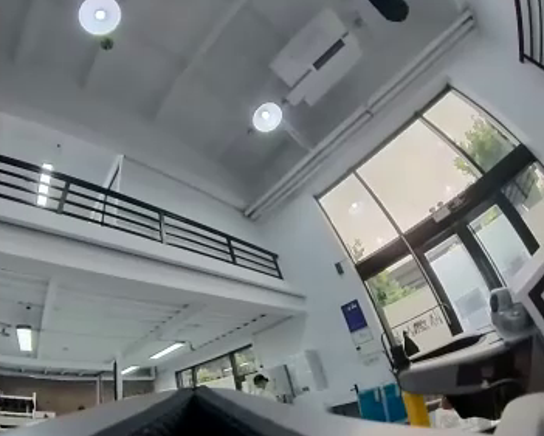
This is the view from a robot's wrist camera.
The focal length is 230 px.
What's the depth of the spot at pixel (144, 196) in this frame, in m? A rough figure will do.
Answer: 3.4 m.
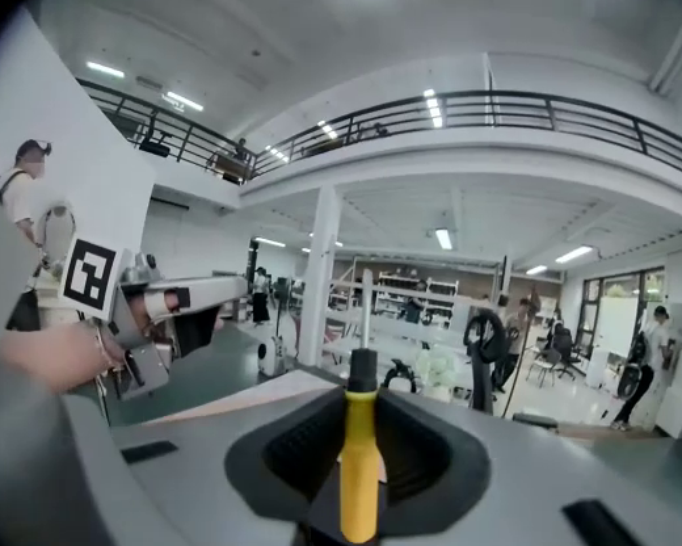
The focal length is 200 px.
What's the depth of the spot at pixel (207, 187) in this frame, in m? A rough figure will do.
Answer: 3.4 m.
